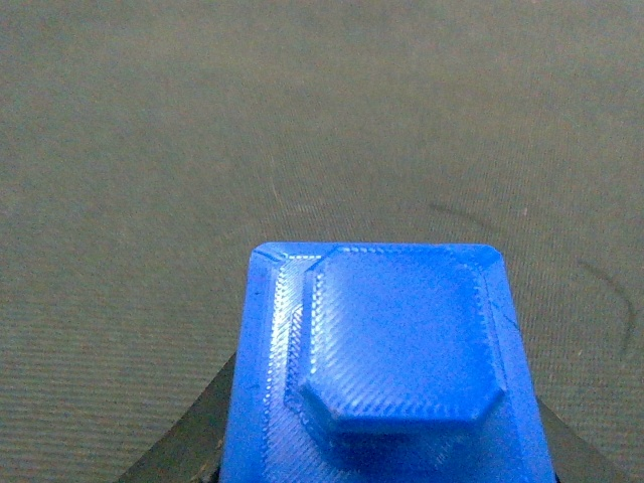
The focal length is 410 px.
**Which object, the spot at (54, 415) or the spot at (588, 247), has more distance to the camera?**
the spot at (588, 247)

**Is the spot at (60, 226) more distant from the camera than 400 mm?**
nope

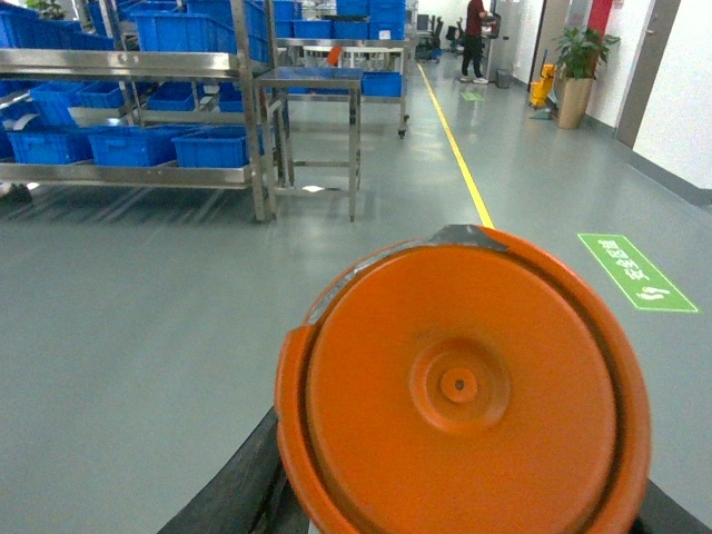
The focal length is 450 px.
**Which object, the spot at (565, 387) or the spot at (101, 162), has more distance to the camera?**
the spot at (101, 162)

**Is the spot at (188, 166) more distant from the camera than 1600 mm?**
yep

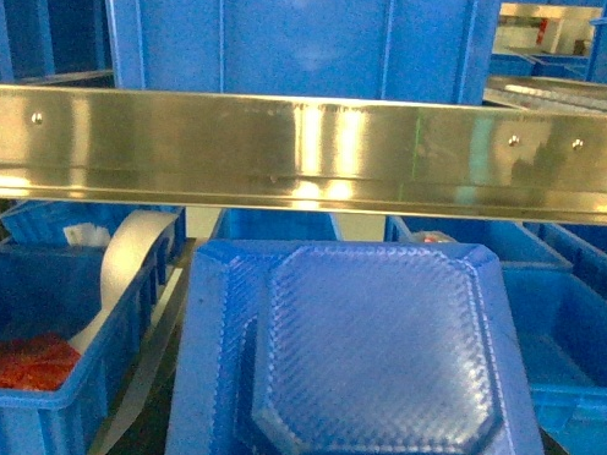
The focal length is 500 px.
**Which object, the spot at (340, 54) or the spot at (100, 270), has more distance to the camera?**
the spot at (100, 270)

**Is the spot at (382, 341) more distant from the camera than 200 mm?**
nope

